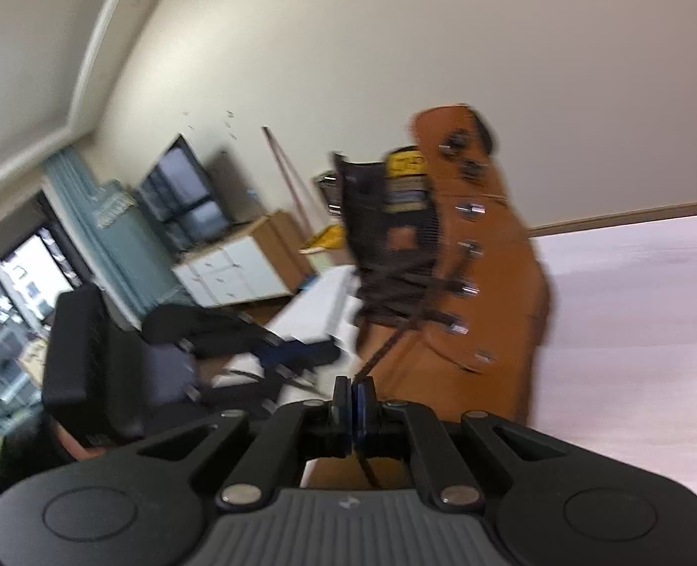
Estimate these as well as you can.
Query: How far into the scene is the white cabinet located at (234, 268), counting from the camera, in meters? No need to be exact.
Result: approximately 2.4 m
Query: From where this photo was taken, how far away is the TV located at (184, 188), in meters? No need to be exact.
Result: approximately 2.5 m
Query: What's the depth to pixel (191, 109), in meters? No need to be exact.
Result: approximately 2.2 m
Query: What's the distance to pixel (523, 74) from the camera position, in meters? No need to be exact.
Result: approximately 1.2 m
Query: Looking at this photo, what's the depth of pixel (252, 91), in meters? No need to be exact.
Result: approximately 1.9 m
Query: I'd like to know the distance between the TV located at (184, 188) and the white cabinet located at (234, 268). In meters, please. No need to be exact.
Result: approximately 0.7 m
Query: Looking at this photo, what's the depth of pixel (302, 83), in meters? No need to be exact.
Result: approximately 1.7 m
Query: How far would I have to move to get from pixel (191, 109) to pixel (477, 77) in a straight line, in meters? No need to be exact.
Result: approximately 1.8 m
